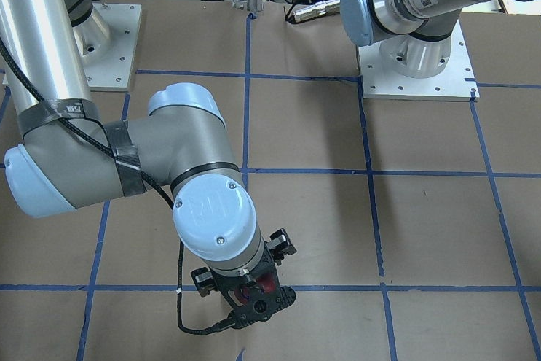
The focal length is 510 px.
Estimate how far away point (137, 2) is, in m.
1.174
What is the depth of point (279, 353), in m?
0.801
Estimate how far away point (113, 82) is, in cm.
105.1
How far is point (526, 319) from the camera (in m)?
0.843
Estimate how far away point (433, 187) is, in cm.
97.8
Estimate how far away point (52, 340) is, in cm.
79.6
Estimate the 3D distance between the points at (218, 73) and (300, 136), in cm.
23.9
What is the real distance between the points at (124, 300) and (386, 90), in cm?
67.8
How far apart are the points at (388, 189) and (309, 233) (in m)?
0.185
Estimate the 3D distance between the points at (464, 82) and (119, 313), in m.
0.837
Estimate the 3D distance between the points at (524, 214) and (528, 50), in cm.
44.8
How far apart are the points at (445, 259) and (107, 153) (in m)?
0.626
